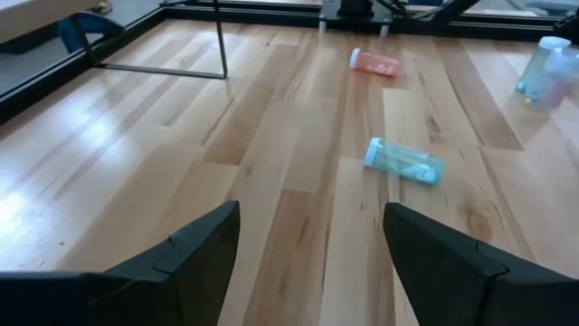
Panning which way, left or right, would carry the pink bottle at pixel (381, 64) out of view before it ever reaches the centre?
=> left
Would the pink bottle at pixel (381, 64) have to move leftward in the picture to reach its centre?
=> yes
